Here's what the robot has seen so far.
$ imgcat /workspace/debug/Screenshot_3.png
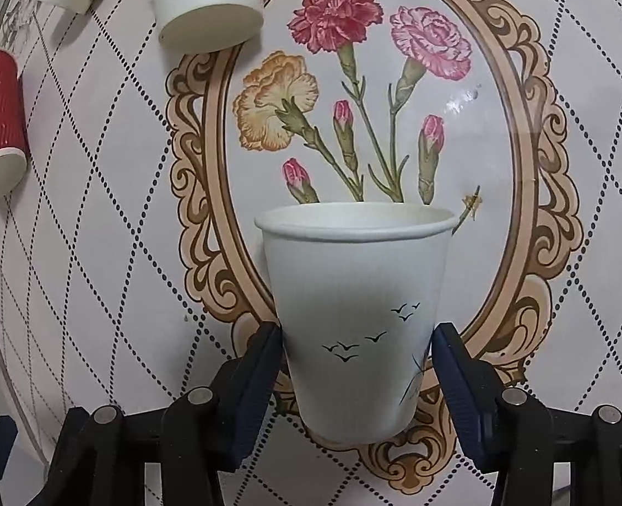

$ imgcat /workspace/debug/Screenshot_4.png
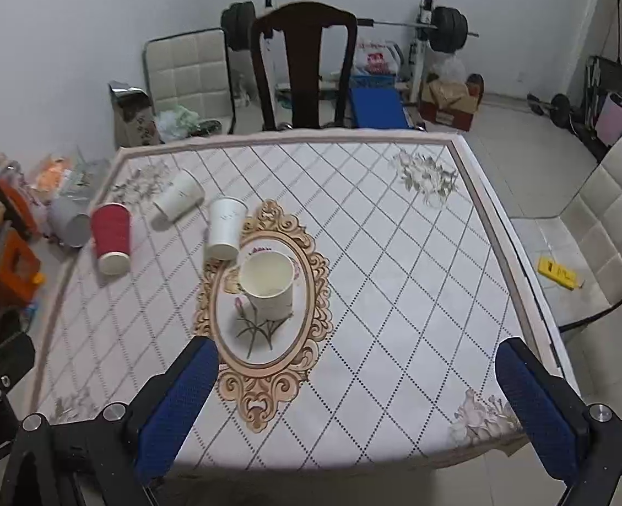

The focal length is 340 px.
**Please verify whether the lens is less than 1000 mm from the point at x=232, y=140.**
yes

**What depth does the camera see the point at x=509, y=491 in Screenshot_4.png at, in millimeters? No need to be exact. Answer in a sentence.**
The point at x=509, y=491 in Screenshot_4.png lies at roughly 784 mm from the camera.

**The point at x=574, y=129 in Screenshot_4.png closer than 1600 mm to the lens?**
no

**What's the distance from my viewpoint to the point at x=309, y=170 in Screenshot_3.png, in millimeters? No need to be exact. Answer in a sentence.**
From the lens, the point at x=309, y=170 in Screenshot_3.png is about 157 mm away.

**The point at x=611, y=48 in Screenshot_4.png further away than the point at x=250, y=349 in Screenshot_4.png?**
yes

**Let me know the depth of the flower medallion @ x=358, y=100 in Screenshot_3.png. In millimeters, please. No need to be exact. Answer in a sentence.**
From where the picture was taken, the flower medallion @ x=358, y=100 in Screenshot_3.png is about 148 mm away.

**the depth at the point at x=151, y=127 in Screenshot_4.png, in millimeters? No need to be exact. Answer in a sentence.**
From the lens, the point at x=151, y=127 in Screenshot_4.png is about 1141 mm away.

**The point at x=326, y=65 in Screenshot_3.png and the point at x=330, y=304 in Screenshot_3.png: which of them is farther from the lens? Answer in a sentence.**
In terms of distance to the camera, between the point at x=326, y=65 in Screenshot_3.png and the point at x=330, y=304 in Screenshot_3.png the larger belongs to the point at x=326, y=65 in Screenshot_3.png.

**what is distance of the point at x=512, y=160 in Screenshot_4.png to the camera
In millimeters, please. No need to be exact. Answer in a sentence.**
The estimated depth of the point at x=512, y=160 in Screenshot_4.png from the camera is 1829 mm.

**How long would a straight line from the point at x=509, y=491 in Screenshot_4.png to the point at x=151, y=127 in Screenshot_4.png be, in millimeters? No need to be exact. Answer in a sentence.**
Taking depth into account, the point at x=509, y=491 in Screenshot_4.png and the point at x=151, y=127 in Screenshot_4.png are 1834 mm apart.

